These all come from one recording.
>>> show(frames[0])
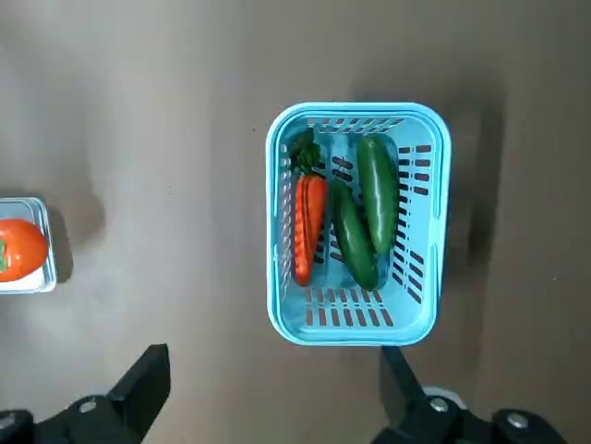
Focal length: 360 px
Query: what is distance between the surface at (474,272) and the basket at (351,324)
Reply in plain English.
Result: The actual distance between the surface at (474,272) and the basket at (351,324) is close to 9.6 inches.
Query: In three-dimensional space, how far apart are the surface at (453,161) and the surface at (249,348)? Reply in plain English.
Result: The estimated distance from the surface at (249,348) to the surface at (453,161) is 17.1 inches.
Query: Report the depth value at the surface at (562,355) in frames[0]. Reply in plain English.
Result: By my estimate, the surface at (562,355) in frames[0] is 23.0 inches from the camera.
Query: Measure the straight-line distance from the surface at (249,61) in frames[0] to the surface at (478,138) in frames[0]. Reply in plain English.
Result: The vector from the surface at (249,61) in frames[0] to the surface at (478,138) in frames[0] has a length of 13.7 inches.
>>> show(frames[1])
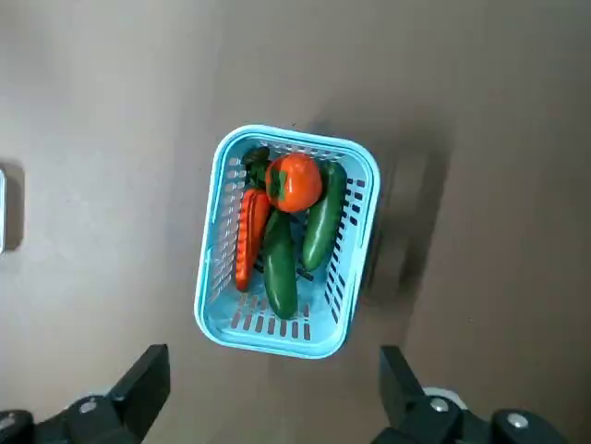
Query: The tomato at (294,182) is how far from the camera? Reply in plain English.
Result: The distance between the camera and the tomato at (294,182) comes out to 19.2 inches.
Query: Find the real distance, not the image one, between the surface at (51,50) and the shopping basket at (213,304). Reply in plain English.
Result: The actual distance between the surface at (51,50) and the shopping basket at (213,304) is close to 17.8 inches.
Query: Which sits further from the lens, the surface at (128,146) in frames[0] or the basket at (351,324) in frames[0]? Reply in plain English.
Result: As for the basket at (351,324) in frames[0] and the surface at (128,146) in frames[0], the farther away is the surface at (128,146) in frames[0].
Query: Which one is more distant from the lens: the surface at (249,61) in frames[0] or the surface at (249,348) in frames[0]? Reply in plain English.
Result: Of the surface at (249,61) in frames[0] and the surface at (249,348) in frames[0], the one farther from the camera is the surface at (249,348) in frames[0].
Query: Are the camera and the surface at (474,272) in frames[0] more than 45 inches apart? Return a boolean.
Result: False
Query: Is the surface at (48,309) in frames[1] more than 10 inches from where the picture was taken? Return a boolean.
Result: True
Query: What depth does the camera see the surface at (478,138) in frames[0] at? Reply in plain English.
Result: By my estimate, the surface at (478,138) in frames[0] is 20.5 inches from the camera.
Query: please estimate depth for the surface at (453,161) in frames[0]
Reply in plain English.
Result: The surface at (453,161) in frames[0] has a depth from the camera of 20.8 inches.
